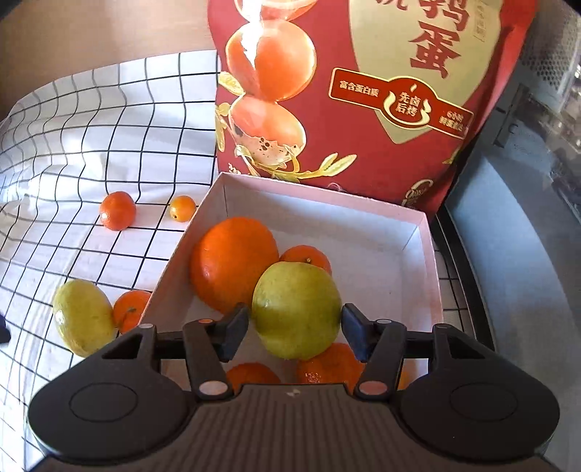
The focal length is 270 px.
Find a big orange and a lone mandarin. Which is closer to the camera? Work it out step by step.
Big orange: at (232, 261), depth ≈ 18.7 cm
Lone mandarin: at (118, 211), depth ≈ 25.6 cm
Depths: 18.7 < 25.6
Closer to the camera: big orange
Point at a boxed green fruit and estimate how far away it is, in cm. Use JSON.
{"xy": [296, 305], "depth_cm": 13.3}
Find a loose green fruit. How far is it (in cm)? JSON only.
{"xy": [82, 320], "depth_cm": 15.4}
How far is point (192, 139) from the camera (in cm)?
31.0
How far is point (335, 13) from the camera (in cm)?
13.8
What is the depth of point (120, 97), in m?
0.28
